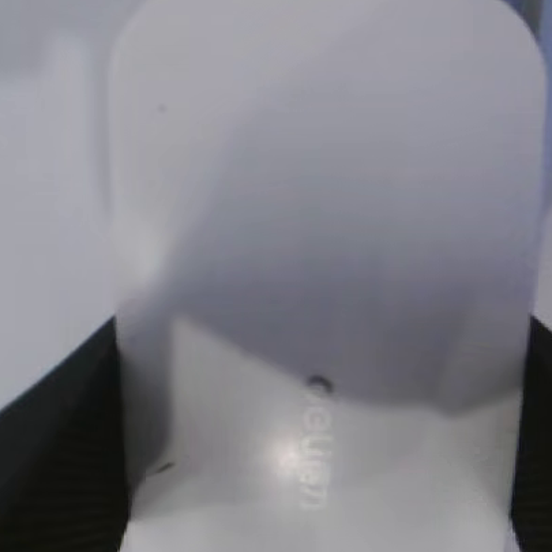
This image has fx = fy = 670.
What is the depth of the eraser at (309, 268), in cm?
9.5
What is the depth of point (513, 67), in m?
0.09
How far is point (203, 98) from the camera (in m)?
0.09
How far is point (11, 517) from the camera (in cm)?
6.7
